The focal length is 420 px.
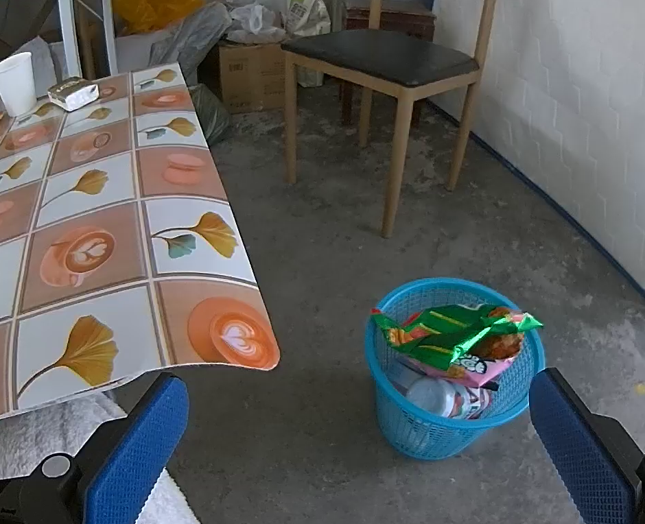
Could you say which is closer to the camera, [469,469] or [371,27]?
[469,469]

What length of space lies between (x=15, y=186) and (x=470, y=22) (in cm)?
149.3

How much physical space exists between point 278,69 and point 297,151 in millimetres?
415

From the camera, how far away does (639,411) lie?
0.596 metres

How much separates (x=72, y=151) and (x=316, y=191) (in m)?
0.810

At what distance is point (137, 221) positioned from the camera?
0.861ft

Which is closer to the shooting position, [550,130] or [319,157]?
[550,130]

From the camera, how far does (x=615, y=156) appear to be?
0.855m

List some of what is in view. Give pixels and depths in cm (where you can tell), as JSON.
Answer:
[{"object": "blue basket", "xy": [452, 427], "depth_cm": 44.3}, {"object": "table", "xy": [27, 236]}, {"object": "pink-printed wrapper", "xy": [476, 370], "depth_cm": 43.4}, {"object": "clear plastic bottle", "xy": [434, 396]}, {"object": "white paper cup", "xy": [14, 84], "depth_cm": 46.5}, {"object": "crumpled green bag", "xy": [452, 335], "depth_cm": 46.7}]

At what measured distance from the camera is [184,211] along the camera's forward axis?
0.279 meters

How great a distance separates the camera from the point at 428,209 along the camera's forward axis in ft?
3.501

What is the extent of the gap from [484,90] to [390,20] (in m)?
0.405

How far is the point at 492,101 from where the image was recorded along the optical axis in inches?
49.82

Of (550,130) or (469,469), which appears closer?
(469,469)

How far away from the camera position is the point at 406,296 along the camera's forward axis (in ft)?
1.965

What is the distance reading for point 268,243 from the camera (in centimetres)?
95.5

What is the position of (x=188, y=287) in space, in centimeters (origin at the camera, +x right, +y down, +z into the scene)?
(-7.5, 1.4, 22.8)

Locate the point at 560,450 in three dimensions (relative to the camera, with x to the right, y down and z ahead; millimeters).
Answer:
(55, 45, 81)
